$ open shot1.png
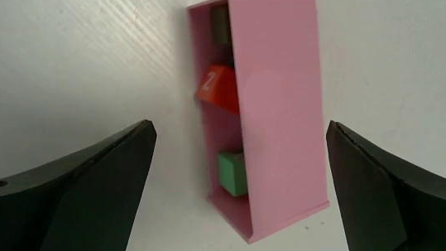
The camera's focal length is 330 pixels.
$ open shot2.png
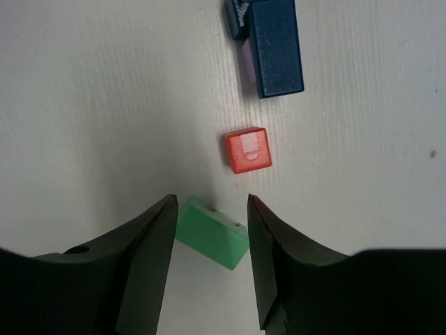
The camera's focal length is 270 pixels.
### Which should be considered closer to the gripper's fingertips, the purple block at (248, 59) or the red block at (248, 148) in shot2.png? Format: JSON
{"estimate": "red block"}

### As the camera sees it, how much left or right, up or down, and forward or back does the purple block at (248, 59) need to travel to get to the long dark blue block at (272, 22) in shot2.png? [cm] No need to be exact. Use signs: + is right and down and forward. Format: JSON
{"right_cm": 1, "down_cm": -1, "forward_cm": -3}

